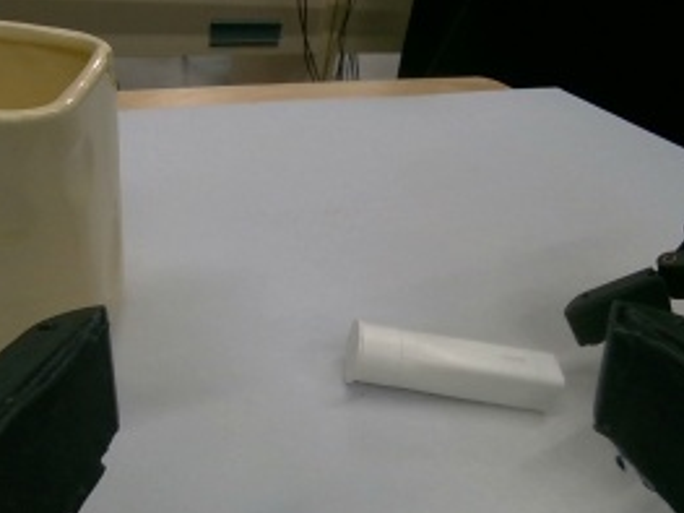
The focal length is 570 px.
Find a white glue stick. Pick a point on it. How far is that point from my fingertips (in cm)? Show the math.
Where the fingertips would meet: at (343, 334), depth ~ 11.4 cm
White glue stick: at (425, 363), depth ~ 22.8 cm
Ahead = object depth - fingertip depth = 22.8 - 11.4 = 11.4 cm
Right of the fingertips ~ 4.3 cm
Down from the fingertips ~ 1.9 cm
Straight-line distance = sqrt(ahead**2 + right**2 + down**2) = sqrt(11.4**2 + 4.3**2 + 1.9**2) = 12.3 cm
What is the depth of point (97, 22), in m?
1.33
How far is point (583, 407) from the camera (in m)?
0.25
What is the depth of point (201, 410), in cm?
21.9
